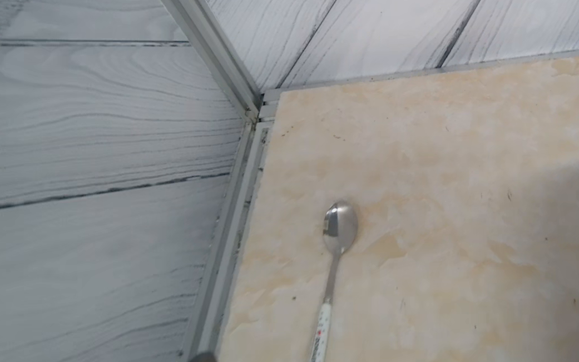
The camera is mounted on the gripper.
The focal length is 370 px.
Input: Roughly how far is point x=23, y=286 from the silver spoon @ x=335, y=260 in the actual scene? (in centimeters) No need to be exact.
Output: around 23 centimeters
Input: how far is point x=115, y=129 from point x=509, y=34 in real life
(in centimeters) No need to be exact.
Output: around 42 centimeters
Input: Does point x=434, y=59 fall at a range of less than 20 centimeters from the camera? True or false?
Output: false
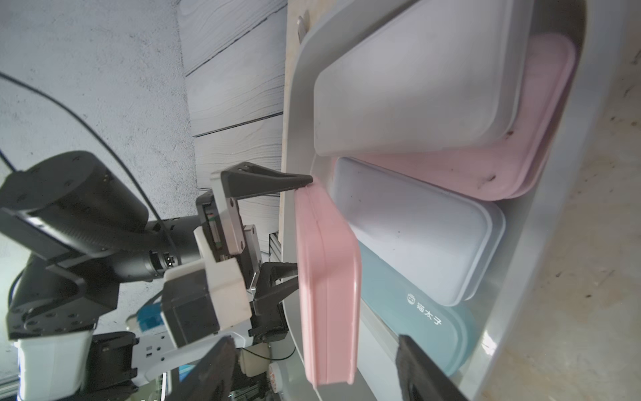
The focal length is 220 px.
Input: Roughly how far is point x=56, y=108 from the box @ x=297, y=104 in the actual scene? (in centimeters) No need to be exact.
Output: around 52 centimeters
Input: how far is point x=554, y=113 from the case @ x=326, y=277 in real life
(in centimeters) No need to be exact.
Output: around 16 centimeters
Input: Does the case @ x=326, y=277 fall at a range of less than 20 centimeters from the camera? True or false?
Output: true
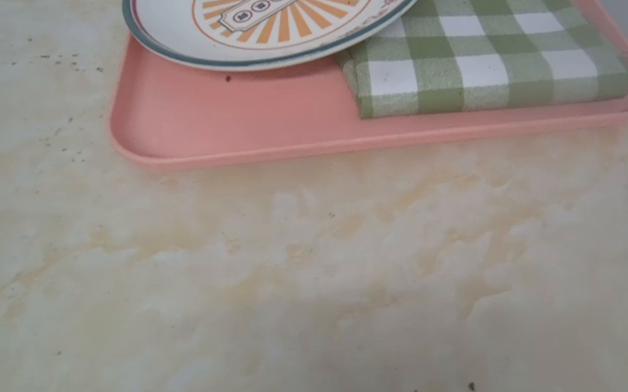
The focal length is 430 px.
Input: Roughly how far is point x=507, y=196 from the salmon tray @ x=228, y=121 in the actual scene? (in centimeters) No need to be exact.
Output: around 15 centimeters
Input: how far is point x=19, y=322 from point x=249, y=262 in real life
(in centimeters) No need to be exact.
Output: around 9 centimeters
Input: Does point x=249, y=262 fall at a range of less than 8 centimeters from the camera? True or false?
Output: false
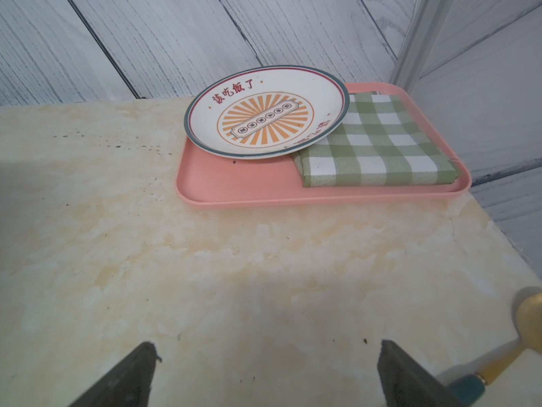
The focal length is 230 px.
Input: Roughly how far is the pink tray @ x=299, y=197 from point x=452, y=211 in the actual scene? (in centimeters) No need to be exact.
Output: around 15 centimeters
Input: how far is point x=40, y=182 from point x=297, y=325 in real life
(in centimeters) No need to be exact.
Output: around 30 centimeters
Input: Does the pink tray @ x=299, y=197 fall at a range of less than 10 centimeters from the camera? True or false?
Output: false
